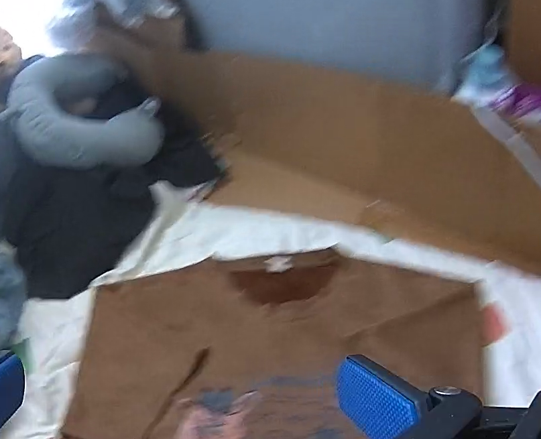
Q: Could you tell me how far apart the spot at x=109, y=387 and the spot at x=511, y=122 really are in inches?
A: approx. 25.0 inches
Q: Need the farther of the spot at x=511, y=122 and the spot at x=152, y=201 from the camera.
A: the spot at x=152, y=201
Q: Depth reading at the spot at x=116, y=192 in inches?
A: approx. 30.3 inches
